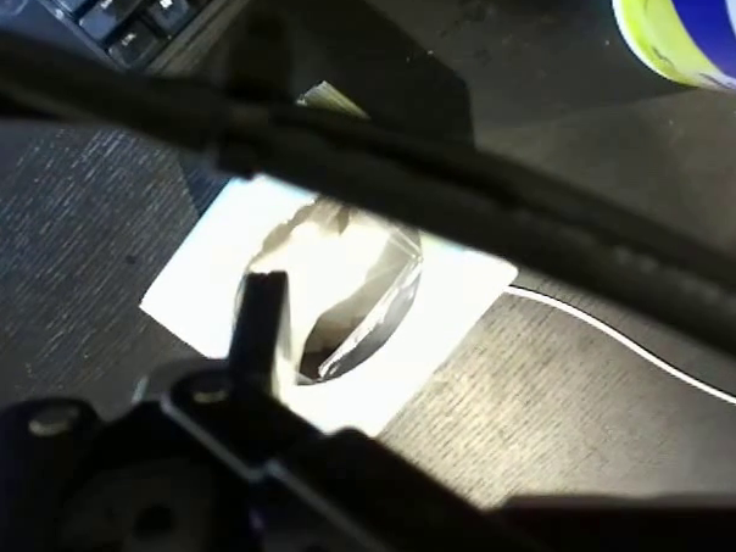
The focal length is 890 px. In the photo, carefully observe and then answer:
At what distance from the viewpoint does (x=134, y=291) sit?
0.509 metres

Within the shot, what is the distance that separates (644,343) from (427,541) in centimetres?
45.1

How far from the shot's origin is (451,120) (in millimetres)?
476

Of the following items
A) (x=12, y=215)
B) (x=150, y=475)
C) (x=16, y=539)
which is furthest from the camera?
(x=12, y=215)

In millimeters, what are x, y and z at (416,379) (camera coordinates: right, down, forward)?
(20, 42, 372)

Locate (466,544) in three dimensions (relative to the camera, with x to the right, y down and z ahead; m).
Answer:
(0.009, 0.024, 0.083)

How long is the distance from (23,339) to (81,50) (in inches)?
6.69

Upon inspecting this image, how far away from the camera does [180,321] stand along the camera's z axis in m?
0.371

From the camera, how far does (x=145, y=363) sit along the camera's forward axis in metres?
0.520

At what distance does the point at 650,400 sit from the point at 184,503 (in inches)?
17.49

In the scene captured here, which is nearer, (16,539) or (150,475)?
(16,539)

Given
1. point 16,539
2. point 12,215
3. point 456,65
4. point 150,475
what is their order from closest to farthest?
point 16,539 < point 150,475 < point 456,65 < point 12,215

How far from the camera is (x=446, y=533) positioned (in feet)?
0.279

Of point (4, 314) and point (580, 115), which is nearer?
point (580, 115)

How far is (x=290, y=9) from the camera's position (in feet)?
1.517

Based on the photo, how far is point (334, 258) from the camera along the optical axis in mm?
368

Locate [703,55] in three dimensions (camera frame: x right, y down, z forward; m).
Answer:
(0.135, -0.089, 0.353)

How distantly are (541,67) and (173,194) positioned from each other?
212 mm

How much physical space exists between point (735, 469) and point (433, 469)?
17.5 centimetres

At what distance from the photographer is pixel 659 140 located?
1.566 ft

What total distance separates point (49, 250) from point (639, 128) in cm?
33.3

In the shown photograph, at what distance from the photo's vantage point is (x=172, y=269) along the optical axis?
368mm

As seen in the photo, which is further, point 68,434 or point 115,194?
point 115,194
